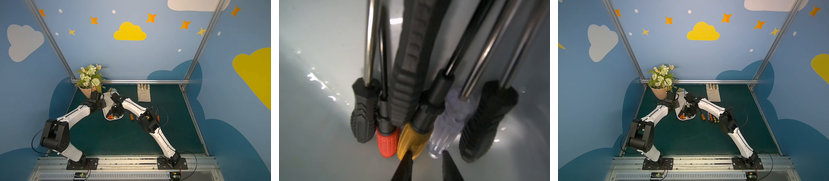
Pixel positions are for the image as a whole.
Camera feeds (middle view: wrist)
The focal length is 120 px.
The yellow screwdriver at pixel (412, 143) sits 1.9 cm from the gripper's fingertips.
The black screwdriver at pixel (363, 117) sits 6.1 cm from the gripper's fingertips.
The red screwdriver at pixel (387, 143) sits 4.2 cm from the gripper's fingertips.
